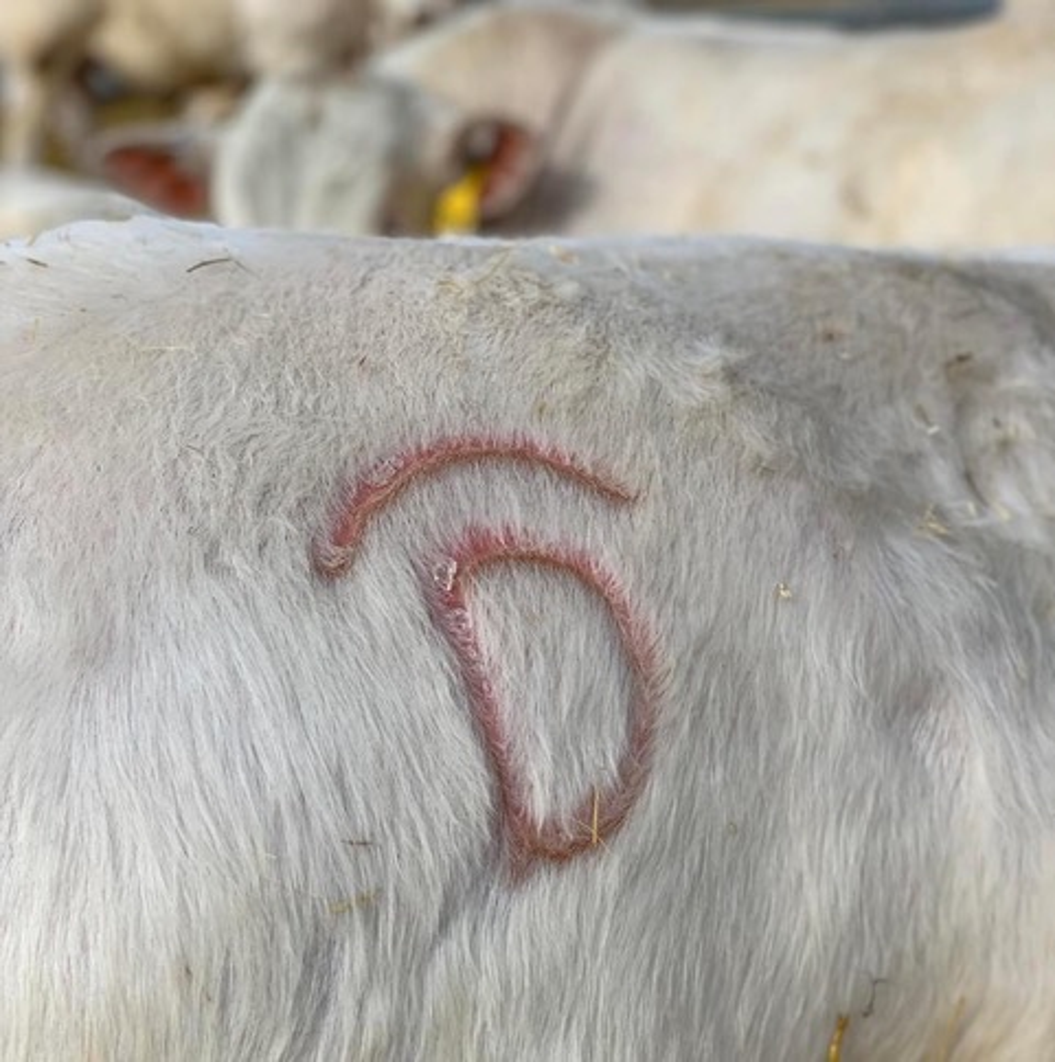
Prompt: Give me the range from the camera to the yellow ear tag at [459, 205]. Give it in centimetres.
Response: 226.8 centimetres

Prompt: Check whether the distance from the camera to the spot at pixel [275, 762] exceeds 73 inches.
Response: no

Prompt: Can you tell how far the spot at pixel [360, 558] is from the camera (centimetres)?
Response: 112.9 centimetres

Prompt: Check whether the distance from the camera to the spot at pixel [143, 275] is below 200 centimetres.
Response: yes

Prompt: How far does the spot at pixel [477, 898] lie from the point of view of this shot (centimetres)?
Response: 111.9 centimetres

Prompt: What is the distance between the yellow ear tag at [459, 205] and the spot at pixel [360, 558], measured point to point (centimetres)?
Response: 117.1 centimetres

